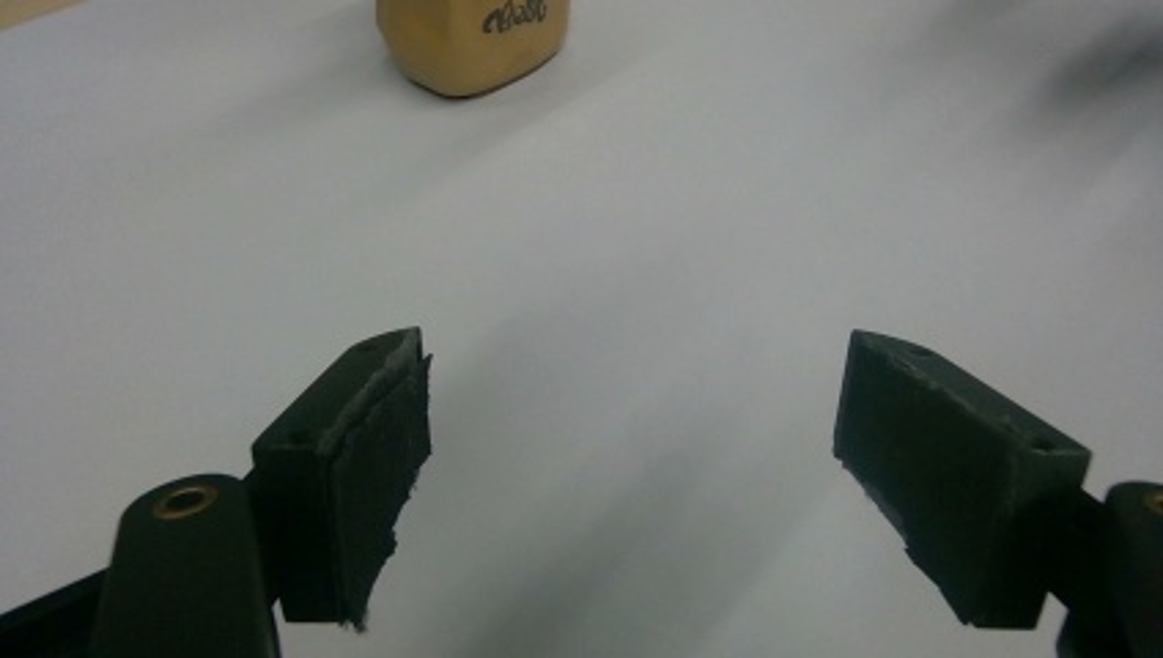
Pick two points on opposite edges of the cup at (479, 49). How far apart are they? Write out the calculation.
Actual size ~ 7.3 cm
Endpoints: (390, 49), (558, 49)
Apparent size = 558 - 390 = 168 px
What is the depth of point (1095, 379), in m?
0.196
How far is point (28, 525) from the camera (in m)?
0.162
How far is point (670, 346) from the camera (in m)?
0.198
